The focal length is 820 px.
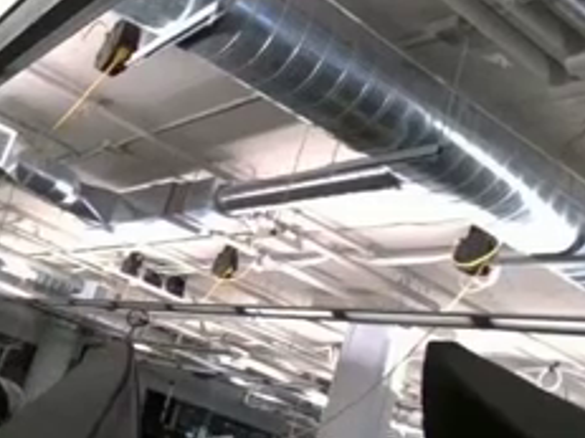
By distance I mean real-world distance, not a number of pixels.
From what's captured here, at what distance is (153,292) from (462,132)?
2.850 meters

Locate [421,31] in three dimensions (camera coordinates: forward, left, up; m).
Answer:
(3.206, -0.475, 0.705)

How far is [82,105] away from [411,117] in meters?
2.087

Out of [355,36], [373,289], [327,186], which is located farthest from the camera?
[373,289]

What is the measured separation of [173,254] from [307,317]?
102.7 centimetres

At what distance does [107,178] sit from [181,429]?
1.709 metres

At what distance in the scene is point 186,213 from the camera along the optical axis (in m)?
4.952

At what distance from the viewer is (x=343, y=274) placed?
553.7 centimetres

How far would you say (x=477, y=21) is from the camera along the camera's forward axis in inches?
111.83

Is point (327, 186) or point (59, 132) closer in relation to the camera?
point (327, 186)

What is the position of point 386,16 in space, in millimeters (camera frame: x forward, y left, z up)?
(3159, -338, 755)

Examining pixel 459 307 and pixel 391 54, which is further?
pixel 459 307

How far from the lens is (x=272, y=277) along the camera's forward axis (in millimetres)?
5658

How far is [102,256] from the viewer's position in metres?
5.445

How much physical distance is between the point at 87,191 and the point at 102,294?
0.695 m

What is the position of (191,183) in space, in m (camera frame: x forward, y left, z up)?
(5.065, 0.637, 0.218)

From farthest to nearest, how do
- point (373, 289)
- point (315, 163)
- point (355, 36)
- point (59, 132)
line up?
point (373, 289) → point (59, 132) → point (315, 163) → point (355, 36)

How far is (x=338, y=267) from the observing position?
5405 mm

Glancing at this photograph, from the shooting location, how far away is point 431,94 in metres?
3.145

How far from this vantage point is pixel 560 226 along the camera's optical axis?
3.545m

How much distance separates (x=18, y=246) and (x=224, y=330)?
1468 mm

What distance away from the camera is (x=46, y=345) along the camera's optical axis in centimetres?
512.4
